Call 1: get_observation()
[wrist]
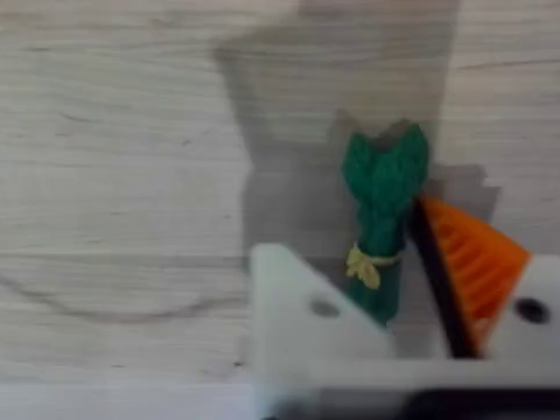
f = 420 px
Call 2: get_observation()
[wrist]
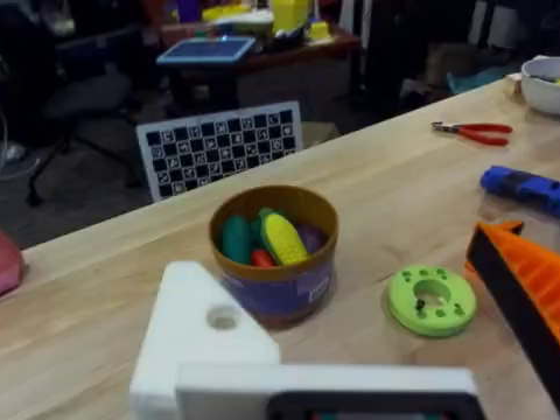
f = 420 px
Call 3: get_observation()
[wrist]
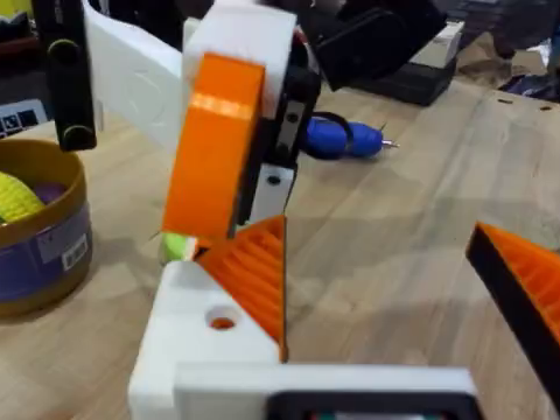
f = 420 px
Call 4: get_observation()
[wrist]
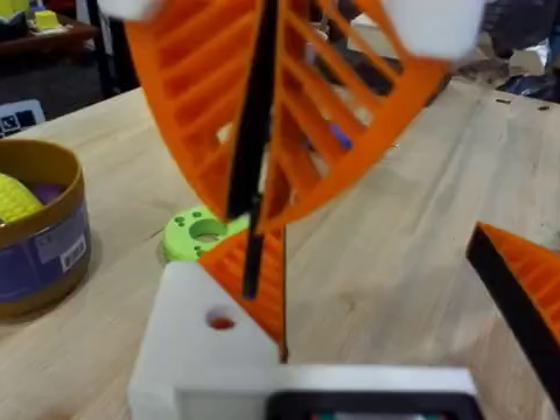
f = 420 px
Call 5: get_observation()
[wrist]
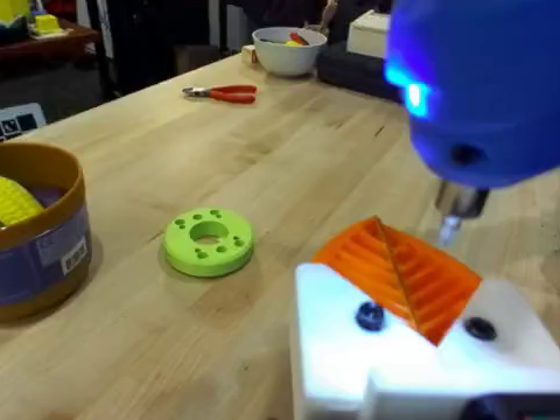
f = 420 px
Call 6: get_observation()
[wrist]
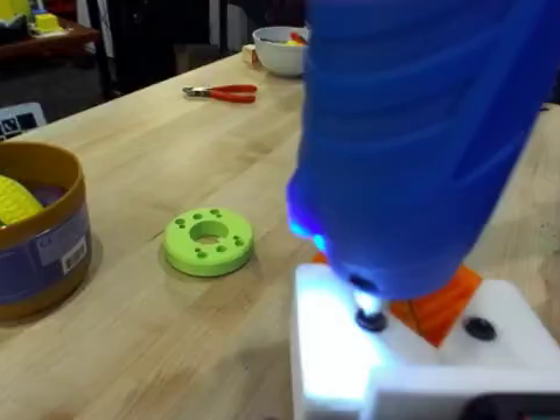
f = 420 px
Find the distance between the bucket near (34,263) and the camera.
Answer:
Roughly 12.4 inches
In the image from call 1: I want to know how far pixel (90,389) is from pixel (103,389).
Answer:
Roughly 0.3 inches
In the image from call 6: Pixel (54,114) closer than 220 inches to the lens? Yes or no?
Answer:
Yes
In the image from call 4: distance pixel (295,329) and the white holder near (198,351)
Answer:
Roughly 10.5 inches
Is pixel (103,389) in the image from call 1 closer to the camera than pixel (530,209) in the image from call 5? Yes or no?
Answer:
Yes
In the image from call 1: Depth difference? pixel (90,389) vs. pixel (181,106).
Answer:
Roughly 2.8 inches
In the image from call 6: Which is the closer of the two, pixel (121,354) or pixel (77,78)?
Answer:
Pixel (121,354)
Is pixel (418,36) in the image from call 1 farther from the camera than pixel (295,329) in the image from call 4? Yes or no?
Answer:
No
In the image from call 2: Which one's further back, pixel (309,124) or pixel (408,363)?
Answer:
Pixel (309,124)
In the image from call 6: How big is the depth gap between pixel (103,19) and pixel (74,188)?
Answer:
Roughly 91.3 inches
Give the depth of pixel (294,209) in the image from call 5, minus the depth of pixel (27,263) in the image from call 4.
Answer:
7.2 inches
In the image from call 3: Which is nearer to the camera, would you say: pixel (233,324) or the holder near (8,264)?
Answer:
Pixel (233,324)
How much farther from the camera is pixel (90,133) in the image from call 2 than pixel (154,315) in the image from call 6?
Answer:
104.9 inches
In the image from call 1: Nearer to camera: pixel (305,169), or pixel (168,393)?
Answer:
Pixel (305,169)
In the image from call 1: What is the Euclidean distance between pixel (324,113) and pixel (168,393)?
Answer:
Roughly 6.8 inches
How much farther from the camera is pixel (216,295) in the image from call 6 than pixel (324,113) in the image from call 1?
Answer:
8.7 inches
